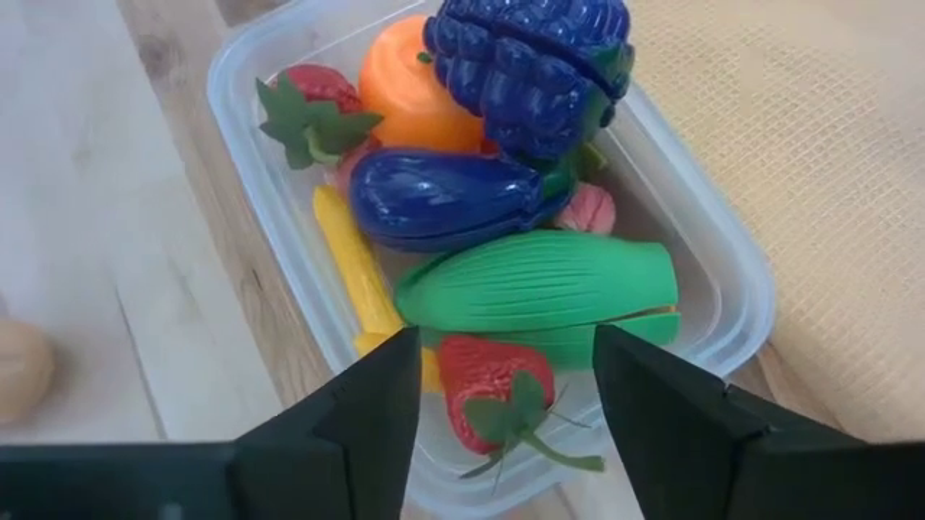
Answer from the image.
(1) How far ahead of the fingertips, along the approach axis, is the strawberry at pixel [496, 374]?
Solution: 1.0 cm
